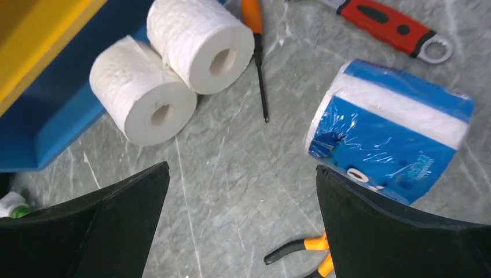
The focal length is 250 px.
Which is closer to your fingertips, the screwdriver at 255,15 or the plain white roll at 147,98? the plain white roll
